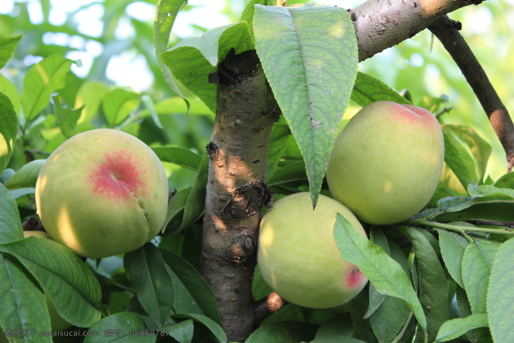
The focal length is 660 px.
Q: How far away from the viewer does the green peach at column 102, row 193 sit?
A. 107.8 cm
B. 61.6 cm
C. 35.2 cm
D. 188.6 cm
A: C
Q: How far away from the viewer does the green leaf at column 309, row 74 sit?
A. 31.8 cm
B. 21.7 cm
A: A
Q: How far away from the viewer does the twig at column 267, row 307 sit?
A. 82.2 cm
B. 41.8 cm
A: B
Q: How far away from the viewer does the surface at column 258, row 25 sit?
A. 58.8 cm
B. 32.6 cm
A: B
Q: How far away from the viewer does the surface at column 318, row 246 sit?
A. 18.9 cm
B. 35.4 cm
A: B
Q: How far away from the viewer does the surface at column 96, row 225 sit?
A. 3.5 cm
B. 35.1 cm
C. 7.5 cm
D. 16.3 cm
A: B
